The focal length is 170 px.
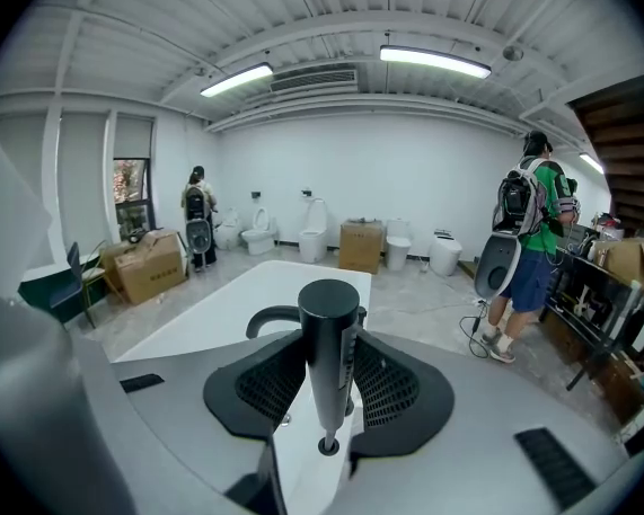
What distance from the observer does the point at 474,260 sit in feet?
7.934

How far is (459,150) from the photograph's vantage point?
1.995 m

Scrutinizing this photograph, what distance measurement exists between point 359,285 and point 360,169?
2.382 meters

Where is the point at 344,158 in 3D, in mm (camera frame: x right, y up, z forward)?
(375, 1693, 2615)

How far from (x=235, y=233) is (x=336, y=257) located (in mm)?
2152

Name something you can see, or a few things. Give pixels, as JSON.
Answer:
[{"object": "small dark ring", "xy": [327, 453]}]

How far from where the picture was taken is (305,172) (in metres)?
2.889

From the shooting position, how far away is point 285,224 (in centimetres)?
332.3

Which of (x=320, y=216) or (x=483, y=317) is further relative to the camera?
(x=320, y=216)

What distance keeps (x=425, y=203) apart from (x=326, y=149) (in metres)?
1.941

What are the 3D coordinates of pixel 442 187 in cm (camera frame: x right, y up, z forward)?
(198.1, 113.8, 229.1)

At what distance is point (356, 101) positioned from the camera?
192.5 centimetres

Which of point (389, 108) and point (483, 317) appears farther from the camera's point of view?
point (389, 108)

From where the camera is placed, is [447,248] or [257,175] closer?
[447,248]

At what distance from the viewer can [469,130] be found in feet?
5.925

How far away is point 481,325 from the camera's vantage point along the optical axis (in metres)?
1.203

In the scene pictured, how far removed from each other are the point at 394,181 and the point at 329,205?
1.180 meters

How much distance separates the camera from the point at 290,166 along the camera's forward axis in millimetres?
2923
